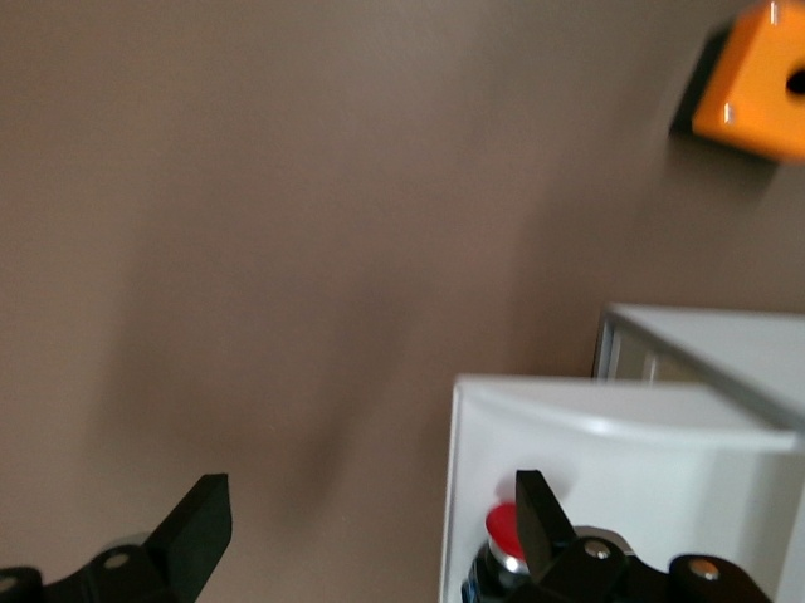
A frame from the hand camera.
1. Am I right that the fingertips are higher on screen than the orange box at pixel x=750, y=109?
Nope.
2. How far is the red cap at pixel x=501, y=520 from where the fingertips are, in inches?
4.4 in.
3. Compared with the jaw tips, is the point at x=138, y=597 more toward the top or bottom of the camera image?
Bottom.
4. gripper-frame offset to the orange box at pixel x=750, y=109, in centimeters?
22.3 cm to the right; 16.2 cm up; 14.8 cm forward.
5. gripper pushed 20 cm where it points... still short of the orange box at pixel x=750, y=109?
Nope.
